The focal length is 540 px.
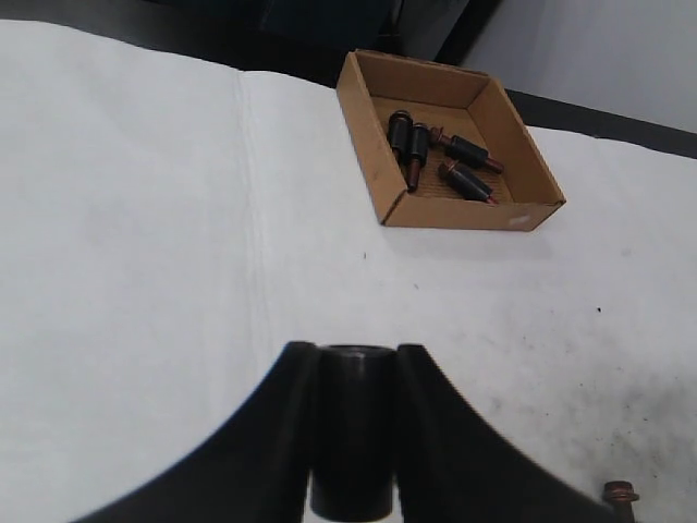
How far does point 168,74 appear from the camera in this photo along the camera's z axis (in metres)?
0.407

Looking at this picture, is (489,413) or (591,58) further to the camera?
(591,58)

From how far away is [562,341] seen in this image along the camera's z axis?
15.57 inches

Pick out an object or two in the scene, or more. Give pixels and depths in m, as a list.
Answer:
- sleeve [351, 432]: 0.108 m

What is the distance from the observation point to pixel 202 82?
416mm

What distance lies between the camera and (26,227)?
0.294 metres

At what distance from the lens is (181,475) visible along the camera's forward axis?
0.067 metres

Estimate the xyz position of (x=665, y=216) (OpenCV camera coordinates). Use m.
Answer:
(0.326, -0.022, 0.559)

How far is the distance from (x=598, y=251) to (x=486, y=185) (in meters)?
0.125

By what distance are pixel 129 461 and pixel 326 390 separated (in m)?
0.180

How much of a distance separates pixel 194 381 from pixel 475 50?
4.668 ft

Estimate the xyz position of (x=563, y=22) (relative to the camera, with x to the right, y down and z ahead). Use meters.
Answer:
(0.471, -0.474, 1.194)

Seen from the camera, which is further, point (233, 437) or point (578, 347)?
point (578, 347)

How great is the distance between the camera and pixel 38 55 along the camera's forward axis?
369mm

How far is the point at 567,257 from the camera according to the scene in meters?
0.458

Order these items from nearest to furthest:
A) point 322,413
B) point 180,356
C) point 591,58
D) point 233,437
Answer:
point 233,437 < point 322,413 < point 180,356 < point 591,58

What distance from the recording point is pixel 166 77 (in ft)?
1.323

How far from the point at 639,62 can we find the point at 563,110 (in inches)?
20.57
